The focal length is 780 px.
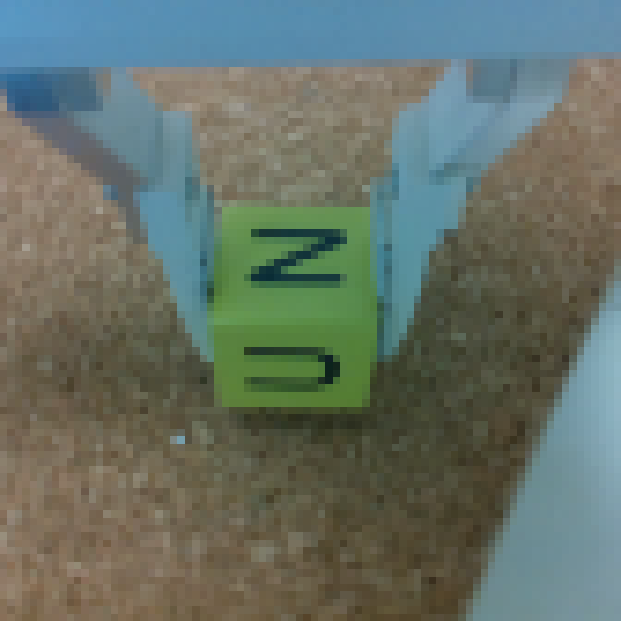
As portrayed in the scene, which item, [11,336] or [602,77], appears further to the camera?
[602,77]

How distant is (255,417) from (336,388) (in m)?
0.023

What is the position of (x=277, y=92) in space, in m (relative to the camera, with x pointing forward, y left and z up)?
(0.258, 0.013, 0.073)

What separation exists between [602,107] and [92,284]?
0.165 meters

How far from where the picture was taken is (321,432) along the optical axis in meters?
0.195

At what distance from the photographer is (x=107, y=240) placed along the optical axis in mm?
230

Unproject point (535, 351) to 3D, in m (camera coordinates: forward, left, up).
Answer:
(0.203, -0.057, -0.010)

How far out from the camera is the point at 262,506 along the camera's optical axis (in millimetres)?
186

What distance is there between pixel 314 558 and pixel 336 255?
70mm

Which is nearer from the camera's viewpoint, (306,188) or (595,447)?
(595,447)

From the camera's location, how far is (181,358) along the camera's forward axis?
208 millimetres

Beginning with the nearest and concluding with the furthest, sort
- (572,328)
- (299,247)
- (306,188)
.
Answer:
(299,247) < (572,328) < (306,188)

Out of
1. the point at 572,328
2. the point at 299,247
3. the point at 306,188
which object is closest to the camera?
the point at 299,247

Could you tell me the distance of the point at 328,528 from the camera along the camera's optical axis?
0.183m

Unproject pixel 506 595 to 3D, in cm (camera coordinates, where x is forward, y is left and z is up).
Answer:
(18.0, -4.3, -6.5)

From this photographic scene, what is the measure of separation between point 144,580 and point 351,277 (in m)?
0.084

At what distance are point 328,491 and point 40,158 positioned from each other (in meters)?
0.142

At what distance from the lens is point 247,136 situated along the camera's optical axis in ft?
0.814

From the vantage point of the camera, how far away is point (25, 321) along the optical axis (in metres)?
0.217

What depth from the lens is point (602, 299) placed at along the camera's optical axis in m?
0.212

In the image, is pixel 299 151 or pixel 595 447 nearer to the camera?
pixel 595 447

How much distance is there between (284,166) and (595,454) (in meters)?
0.122

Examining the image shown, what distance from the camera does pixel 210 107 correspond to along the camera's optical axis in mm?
256
